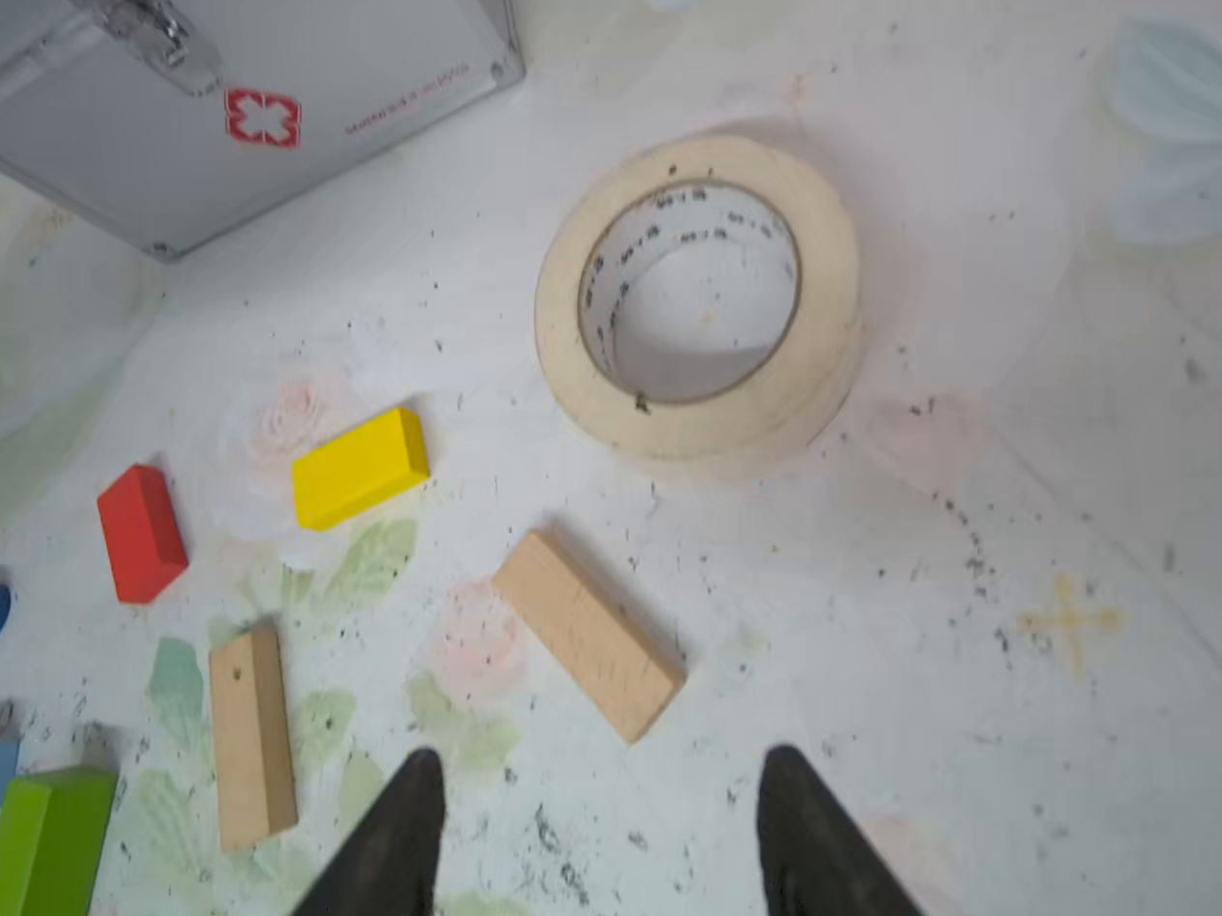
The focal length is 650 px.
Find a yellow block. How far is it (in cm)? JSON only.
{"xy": [371, 464], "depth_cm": 28.3}
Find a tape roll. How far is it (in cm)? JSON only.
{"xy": [708, 189], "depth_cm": 23.9}
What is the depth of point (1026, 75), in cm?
24.3
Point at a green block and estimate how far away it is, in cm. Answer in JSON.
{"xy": [53, 816], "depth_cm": 27.8}
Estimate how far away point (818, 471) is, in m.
0.229
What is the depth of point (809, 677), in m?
0.213
